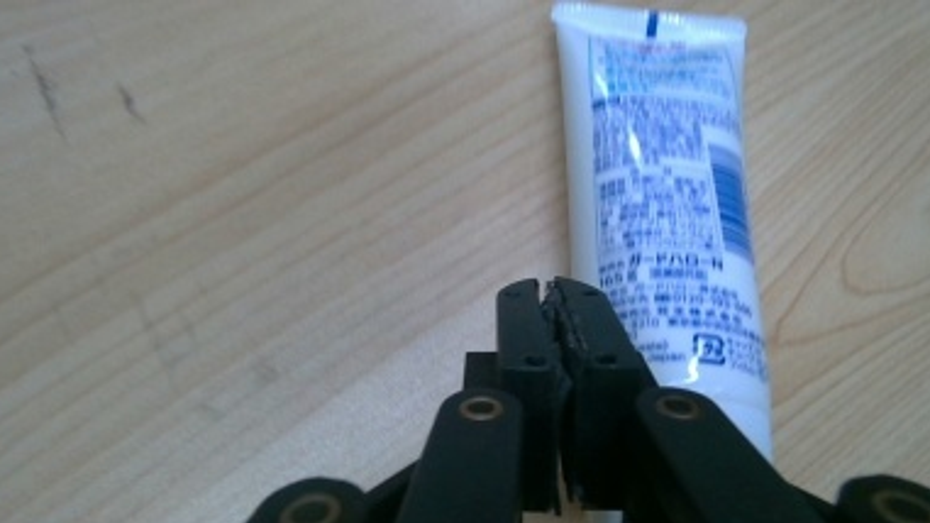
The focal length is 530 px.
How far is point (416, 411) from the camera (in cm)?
13.4
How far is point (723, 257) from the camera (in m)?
0.113
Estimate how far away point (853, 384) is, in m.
0.138
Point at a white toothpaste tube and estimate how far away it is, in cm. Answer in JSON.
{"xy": [650, 64], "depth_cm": 14.9}
